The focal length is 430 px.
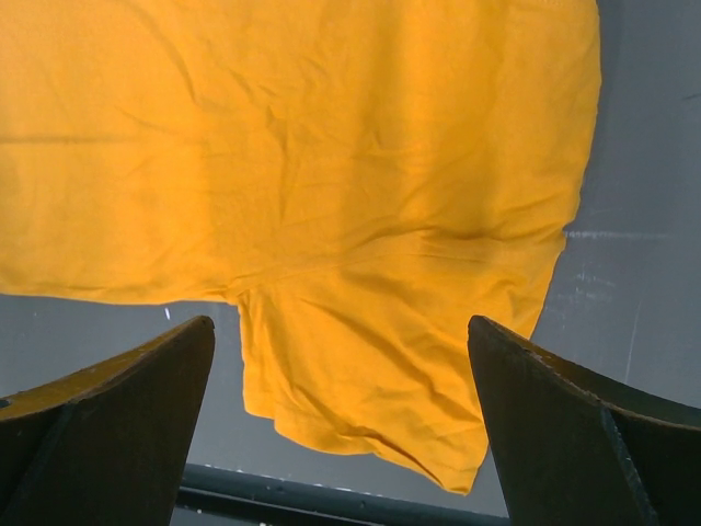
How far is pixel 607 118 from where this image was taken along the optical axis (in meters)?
0.210

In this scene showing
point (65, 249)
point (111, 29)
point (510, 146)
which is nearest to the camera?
point (510, 146)

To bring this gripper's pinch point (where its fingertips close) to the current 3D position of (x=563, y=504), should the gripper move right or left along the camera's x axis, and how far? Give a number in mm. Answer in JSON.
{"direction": "right", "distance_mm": 46}

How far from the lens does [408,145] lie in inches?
9.08

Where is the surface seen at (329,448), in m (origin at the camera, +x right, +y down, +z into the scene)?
(-0.014, 0.116, 0.273)

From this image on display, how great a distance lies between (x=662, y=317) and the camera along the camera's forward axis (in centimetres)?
22.3

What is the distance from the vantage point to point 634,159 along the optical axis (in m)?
0.211

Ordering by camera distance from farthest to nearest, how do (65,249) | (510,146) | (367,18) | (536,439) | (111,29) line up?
(65,249), (111,29), (367,18), (510,146), (536,439)

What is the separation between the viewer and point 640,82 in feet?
0.668

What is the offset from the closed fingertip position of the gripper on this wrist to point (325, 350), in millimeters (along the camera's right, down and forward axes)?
(-12, 32, 119)

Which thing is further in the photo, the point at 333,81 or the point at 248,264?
the point at 248,264

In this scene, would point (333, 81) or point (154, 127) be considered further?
point (154, 127)

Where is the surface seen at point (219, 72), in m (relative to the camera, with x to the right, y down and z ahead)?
(-0.076, -0.113, 0.249)

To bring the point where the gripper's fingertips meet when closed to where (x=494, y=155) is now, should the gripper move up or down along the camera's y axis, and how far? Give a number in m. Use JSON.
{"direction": "up", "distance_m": 0.073}

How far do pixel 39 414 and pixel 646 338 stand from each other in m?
0.262

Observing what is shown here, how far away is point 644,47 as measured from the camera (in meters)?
0.200

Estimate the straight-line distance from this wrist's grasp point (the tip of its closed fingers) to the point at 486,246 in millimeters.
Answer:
104

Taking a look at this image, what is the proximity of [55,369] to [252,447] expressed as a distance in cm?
17.2

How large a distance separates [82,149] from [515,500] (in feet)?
1.023

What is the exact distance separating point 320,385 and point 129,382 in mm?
191

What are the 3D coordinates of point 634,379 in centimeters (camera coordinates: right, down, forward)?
(15.6, 6.2, 23.3)

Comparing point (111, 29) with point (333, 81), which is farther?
point (111, 29)

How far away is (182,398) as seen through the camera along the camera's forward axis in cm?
12.0

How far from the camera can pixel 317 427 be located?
27.5 centimetres

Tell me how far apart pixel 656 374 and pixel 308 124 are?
0.772 ft

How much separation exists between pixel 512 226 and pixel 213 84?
0.613 ft

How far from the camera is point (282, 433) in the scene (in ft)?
0.916
